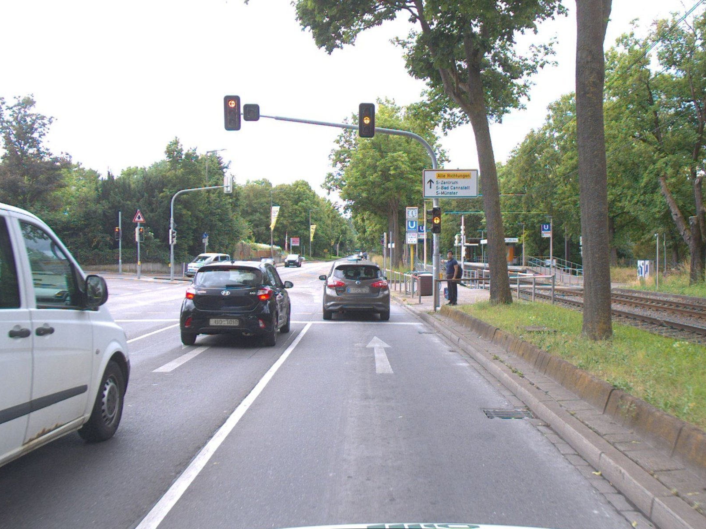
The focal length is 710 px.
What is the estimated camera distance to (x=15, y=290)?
448 centimetres

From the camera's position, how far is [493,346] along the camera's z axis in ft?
38.3

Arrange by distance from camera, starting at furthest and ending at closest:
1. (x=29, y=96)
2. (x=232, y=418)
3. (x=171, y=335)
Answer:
(x=29, y=96) → (x=171, y=335) → (x=232, y=418)

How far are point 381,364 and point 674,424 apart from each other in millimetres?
5770

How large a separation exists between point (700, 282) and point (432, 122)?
549 inches

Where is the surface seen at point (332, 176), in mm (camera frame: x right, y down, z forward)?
(-1751, -7289, 61965)

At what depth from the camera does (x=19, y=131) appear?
52999 mm

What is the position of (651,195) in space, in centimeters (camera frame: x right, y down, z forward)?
(1561, -347, 3651)

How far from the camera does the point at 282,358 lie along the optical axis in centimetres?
1130

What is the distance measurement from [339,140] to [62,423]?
2176 inches

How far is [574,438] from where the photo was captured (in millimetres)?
6046

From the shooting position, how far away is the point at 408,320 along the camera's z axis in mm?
19065

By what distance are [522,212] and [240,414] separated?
6305cm

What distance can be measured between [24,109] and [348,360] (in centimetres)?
5037

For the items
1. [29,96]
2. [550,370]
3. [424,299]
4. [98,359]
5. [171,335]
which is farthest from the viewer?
[29,96]

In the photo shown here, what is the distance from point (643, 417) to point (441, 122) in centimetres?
1769

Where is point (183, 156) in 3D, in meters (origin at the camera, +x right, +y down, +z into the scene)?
(-14.04, -8.60, 59.85)

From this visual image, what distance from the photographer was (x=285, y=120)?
2302cm

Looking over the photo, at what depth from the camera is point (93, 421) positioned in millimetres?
5940

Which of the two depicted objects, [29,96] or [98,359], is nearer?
[98,359]

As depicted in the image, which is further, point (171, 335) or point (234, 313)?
point (171, 335)

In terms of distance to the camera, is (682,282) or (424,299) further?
(682,282)

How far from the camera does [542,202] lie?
6298 centimetres
